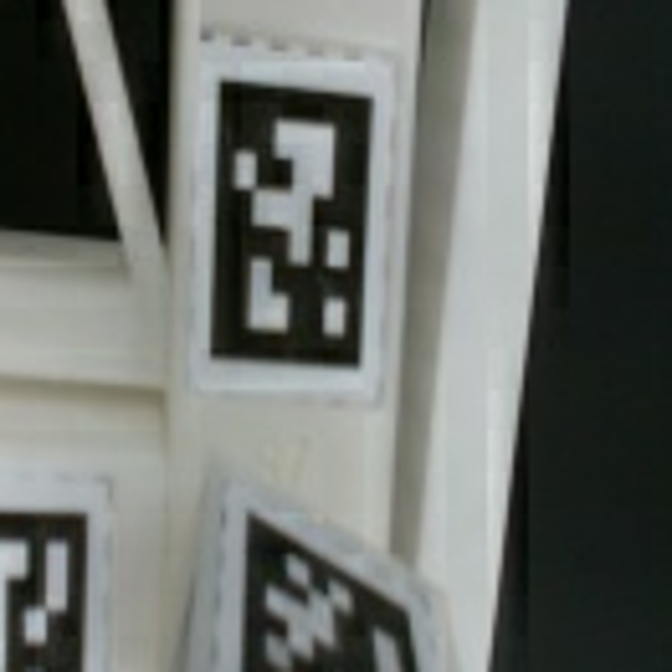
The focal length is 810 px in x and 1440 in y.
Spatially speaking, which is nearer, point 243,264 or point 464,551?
point 243,264

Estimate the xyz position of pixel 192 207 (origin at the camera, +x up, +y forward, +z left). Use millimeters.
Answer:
(9, 104, 19)

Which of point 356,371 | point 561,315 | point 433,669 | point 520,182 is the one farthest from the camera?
point 561,315

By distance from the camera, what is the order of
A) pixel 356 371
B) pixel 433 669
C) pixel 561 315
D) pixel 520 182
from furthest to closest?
pixel 561 315, pixel 520 182, pixel 356 371, pixel 433 669

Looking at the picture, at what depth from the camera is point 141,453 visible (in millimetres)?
107

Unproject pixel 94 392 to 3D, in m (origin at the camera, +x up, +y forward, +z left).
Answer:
(-0.005, 0.112, 0.034)

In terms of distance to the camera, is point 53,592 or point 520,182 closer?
point 53,592

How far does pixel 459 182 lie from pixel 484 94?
1.2cm

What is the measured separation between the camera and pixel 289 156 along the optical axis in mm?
106

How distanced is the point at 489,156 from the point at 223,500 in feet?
0.357

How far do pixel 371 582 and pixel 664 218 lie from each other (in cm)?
15.5

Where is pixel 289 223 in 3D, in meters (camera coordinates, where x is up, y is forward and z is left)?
(0.008, 0.107, 0.006)

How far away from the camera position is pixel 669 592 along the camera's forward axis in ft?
0.757

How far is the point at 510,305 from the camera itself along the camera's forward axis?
0.623ft

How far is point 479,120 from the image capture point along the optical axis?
0.184 metres

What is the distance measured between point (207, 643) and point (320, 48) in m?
0.048

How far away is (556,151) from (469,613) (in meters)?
0.070

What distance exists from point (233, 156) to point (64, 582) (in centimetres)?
4.0

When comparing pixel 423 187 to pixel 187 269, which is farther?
pixel 423 187

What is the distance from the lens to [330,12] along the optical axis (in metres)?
0.105

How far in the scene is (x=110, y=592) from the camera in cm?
10.8

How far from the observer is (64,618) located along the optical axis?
0.350 feet

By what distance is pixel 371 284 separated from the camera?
0.111 metres
